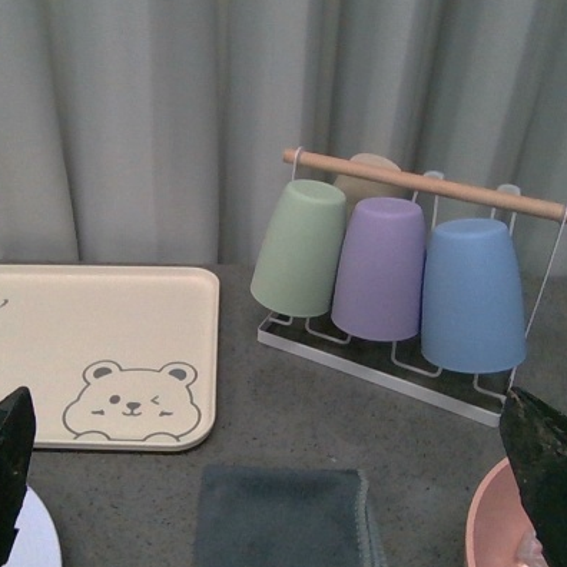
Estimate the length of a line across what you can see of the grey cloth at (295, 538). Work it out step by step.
Real size ~ 12.2 cm
Opposite edges: (196, 538), (378, 538)
Size in the image = 378 - 196 = 182 px
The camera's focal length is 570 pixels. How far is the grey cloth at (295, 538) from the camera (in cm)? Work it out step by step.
Depth = focal length * real size / size in the image = 570 * 12.2 / 182 = 38.2 cm
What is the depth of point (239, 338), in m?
0.591
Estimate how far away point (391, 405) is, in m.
0.504
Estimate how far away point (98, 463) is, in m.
0.448
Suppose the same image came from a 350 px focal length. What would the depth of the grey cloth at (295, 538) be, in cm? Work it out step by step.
Depth = focal length * real size / size in the image = 350 * 12.2 / 182 = 23.5 cm
